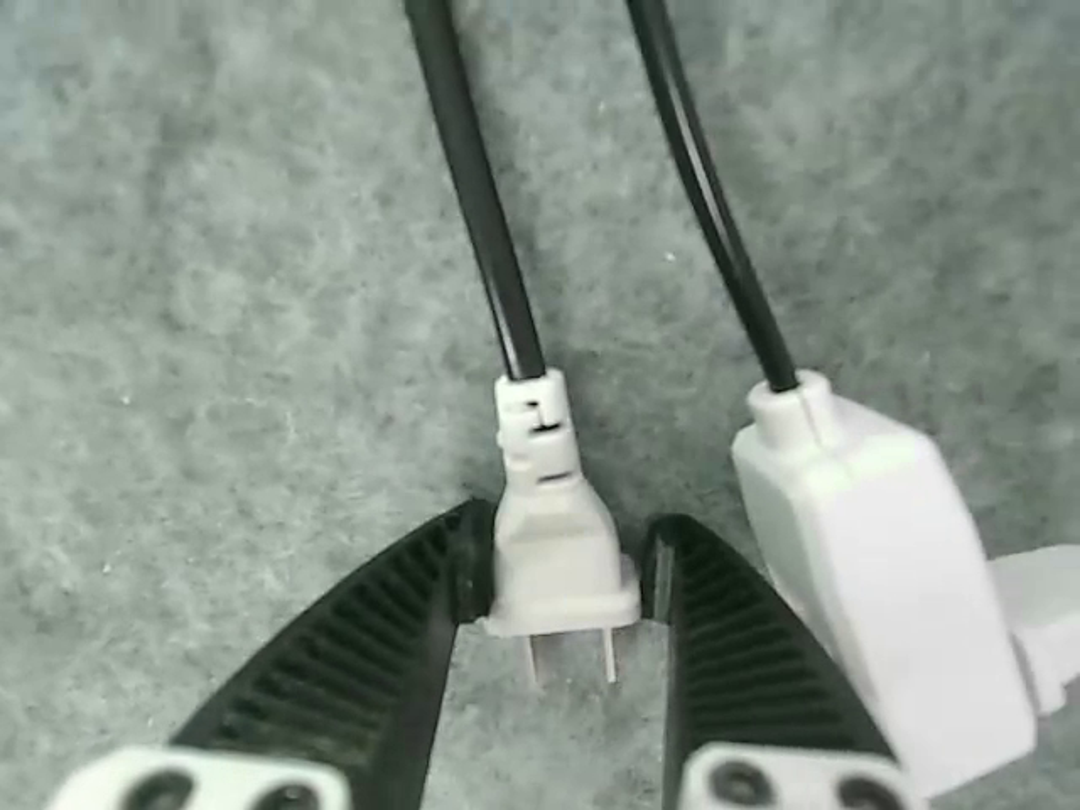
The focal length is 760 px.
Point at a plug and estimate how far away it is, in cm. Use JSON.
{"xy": [564, 577], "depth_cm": 11.3}
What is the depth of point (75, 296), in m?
0.11
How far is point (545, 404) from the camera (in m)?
0.10
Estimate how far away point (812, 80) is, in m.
0.10
